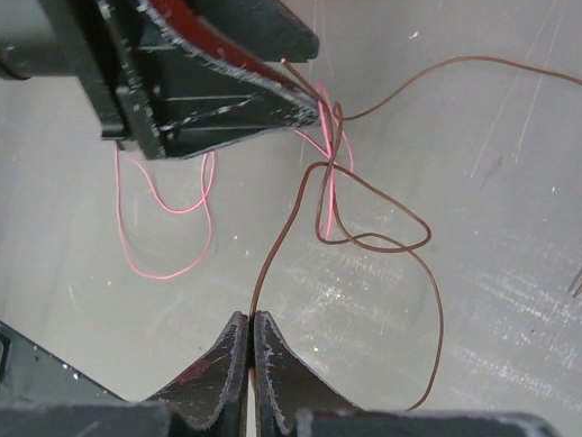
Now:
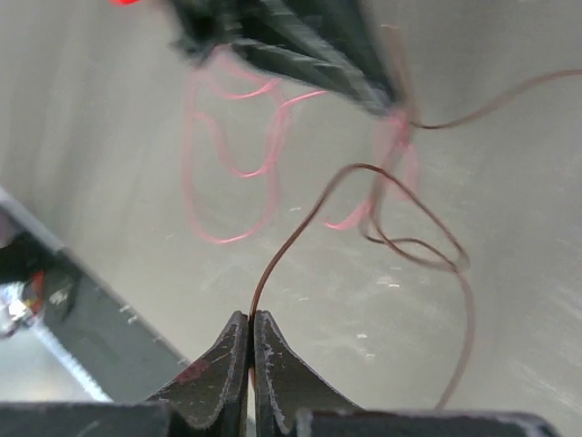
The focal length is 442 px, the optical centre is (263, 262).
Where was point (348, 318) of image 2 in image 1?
[300, 335]
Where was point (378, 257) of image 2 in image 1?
[319, 271]
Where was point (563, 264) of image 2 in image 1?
[480, 252]
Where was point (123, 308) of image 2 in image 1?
[62, 367]
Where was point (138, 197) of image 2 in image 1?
[69, 248]
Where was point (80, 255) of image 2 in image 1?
[7, 318]
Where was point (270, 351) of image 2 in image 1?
on the gripper
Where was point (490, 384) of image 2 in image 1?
[439, 373]
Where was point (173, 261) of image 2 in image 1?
[114, 308]
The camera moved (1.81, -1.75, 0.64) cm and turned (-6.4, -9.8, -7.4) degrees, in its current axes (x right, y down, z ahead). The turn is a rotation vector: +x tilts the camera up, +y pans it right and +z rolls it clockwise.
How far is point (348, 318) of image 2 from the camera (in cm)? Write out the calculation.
Same point in image 1: (300, 335)
Lens distortion: small
Without the rotation = (300, 335) rotated by (6.4, 9.8, 7.4) degrees = (370, 295)
Disparity in y = 295 − 318 = -23 px
Pixels from centre = 295 − 262 = 33 px
Depth = (focal length × move down − pixels from centre × move ahead) ÷ disparity = (442 × (-1.75) − 33 × 0.64) ÷ (-23) = (-773.5 − 21.12) ÷ (-23) = -794.62 ÷ (-23) = 34.5 cm
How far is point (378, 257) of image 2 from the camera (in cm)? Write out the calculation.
Same point in image 1: (319, 271)
Lens distortion: small
Without the rotation = (319, 271) rotated by (6.4, 9.8, 7.4) degrees = (400, 233)
Disparity in y = 233 − 257 = -24 px
Pixels from centre = 233 − 262 = -29 px
Depth = (focal length × move down − pixels from centre × move ahead) ÷ disparity = (442 × (-1.75) − (-29) × 0.64) ÷ (-24) = (-773.5 − (-18.56)) ÷ (-24) = -754.94 ÷ (-24) = 31.5 cm
